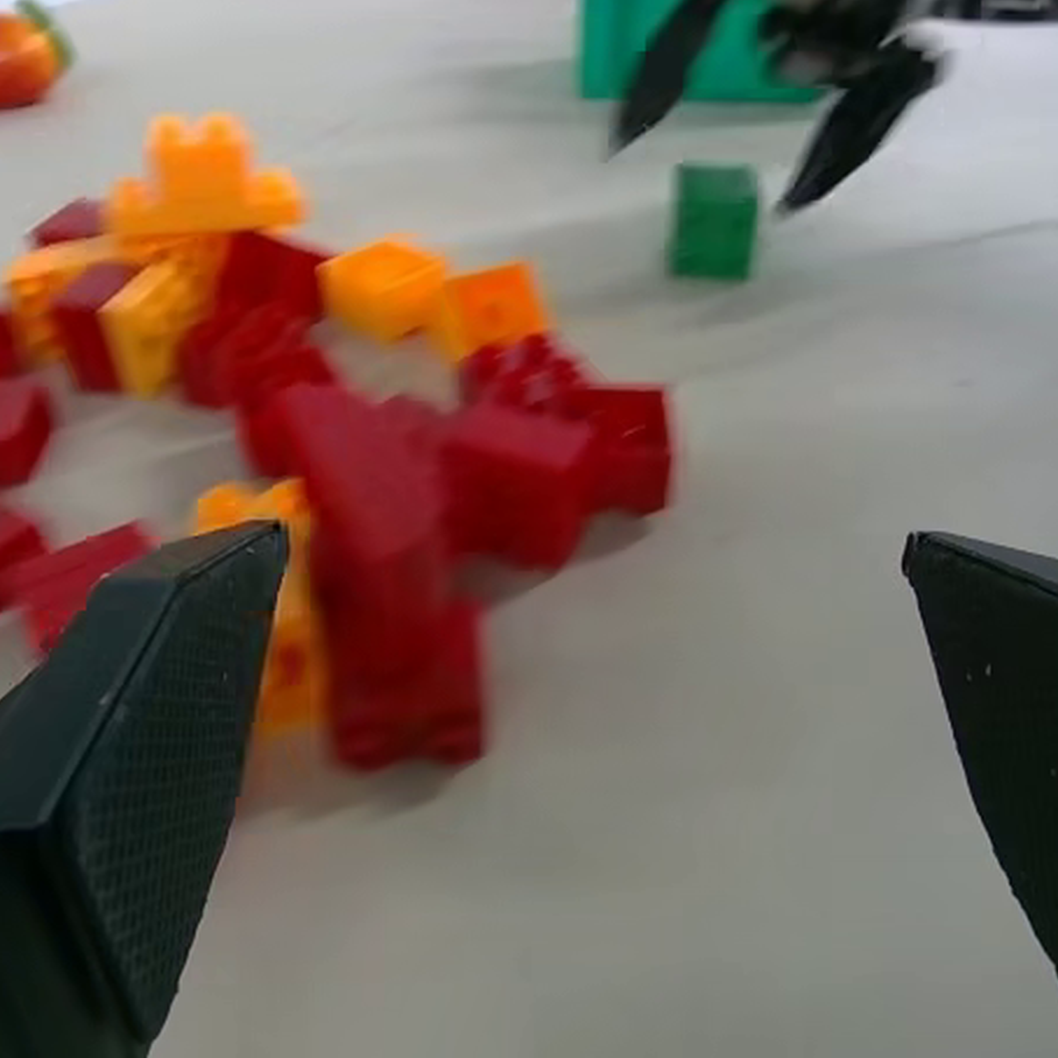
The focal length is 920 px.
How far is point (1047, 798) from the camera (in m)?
0.076
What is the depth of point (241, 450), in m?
0.261
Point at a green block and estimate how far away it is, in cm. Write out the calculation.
Pixel: (716, 196)
Edge pixels: (712, 276), (717, 166)
Size in the image = √((717 − 712)² + (276 − 166)²) = 110 px
Physical size ≈ 4.1 cm
Distance from the camera = focal length × physical size / size in the image = 920 × 4.1 / 110 = 34.3 cm
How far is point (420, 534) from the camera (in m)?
0.180
